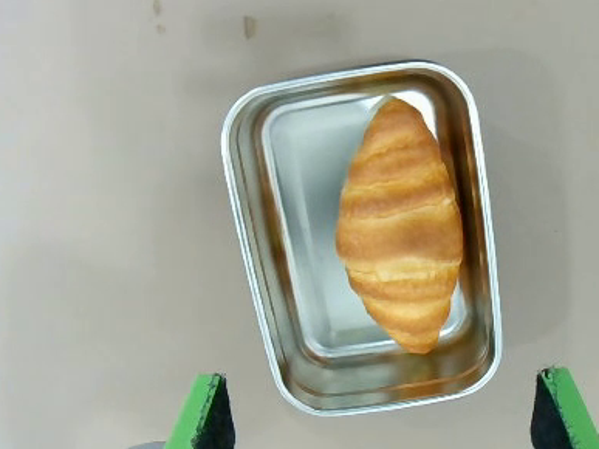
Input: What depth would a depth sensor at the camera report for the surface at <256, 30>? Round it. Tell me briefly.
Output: Maybe 31 cm.
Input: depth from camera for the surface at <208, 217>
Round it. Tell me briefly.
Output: Looks like 34 cm.
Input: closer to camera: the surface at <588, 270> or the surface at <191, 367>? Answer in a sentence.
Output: The surface at <588, 270> sits closer.
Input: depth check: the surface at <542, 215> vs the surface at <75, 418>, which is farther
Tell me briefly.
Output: Looks like the surface at <75, 418>.
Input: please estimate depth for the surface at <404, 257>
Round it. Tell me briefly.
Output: Maybe 29 cm.
